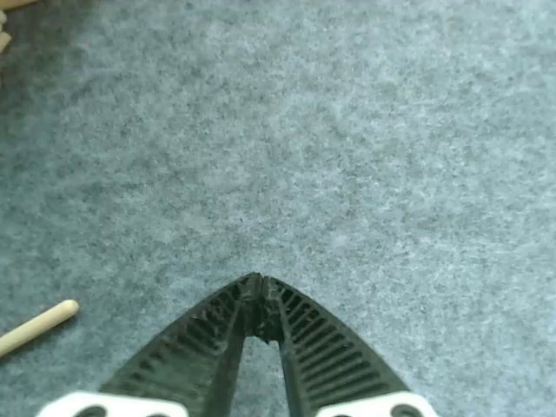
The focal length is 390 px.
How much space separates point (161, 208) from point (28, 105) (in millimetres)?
66

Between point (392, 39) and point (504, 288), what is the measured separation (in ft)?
0.33

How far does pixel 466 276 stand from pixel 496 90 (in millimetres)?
71

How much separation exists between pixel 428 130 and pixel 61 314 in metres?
0.15

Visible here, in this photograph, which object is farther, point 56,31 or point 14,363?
point 56,31

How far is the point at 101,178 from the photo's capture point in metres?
0.14

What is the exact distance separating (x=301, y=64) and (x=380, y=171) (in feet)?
0.17

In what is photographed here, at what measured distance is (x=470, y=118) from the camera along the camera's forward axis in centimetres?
14.7

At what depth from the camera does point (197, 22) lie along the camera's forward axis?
155mm

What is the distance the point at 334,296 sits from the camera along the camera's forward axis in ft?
0.45

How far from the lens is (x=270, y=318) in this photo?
4.04 inches

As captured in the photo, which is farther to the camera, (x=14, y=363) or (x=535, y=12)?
(x=535, y=12)

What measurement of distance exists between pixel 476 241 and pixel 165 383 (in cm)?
11.3

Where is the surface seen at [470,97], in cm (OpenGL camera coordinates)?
(6.9, 4.2, -14.8)

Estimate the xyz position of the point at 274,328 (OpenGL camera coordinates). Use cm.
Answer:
(-0.3, -3.1, -10.2)

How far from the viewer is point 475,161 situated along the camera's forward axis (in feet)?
0.47

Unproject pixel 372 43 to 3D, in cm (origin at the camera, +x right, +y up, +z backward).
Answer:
(3.3, 6.4, -15.2)

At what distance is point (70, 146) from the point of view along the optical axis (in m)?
0.15

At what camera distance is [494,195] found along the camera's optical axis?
0.14m

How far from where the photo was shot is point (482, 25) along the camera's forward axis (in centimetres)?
15.3
